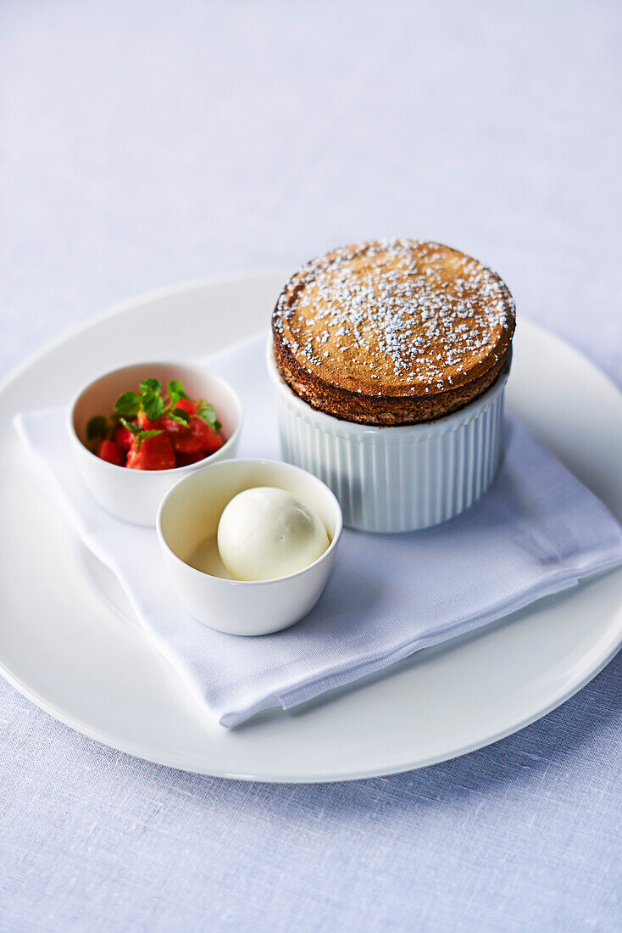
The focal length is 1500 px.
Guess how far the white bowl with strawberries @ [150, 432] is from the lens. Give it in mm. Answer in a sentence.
The white bowl with strawberries @ [150, 432] sits 590 mm from the camera.
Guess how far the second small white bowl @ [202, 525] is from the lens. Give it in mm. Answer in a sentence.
The second small white bowl @ [202, 525] sits 585 mm from the camera.
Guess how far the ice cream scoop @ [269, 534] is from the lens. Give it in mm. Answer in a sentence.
The ice cream scoop @ [269, 534] sits 550 mm from the camera.
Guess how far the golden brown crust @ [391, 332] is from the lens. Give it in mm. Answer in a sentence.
The golden brown crust @ [391, 332] sits 575 mm from the camera.
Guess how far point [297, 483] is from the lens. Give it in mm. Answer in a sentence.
Point [297, 483] sits 582 mm from the camera.
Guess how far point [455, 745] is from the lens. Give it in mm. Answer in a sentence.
Point [455, 745] sits 520 mm from the camera.
